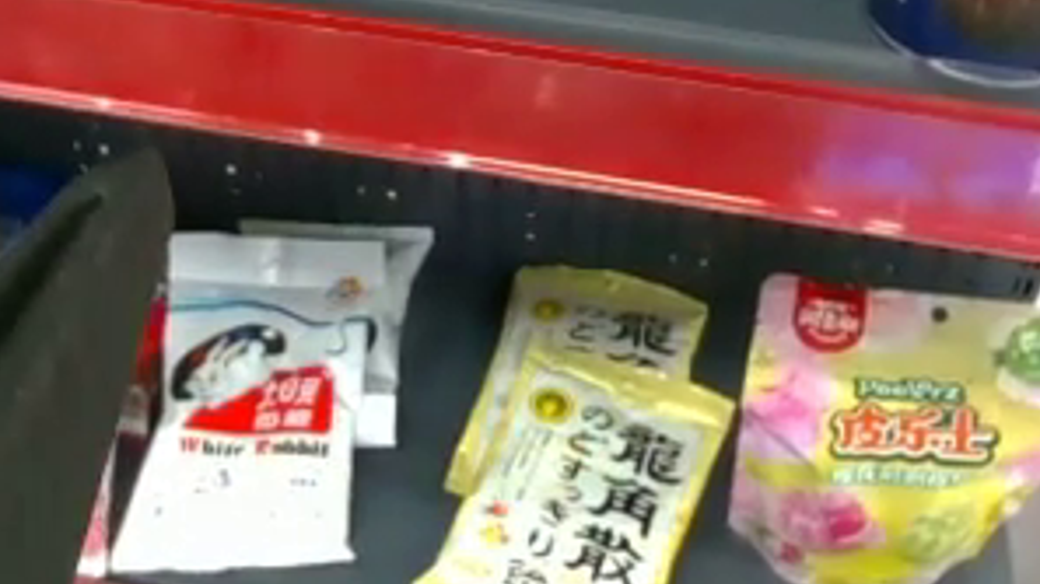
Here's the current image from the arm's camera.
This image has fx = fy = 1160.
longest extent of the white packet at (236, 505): 21.1 centimetres
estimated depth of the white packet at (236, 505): 67.7 centimetres
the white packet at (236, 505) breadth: 11.6 centimetres
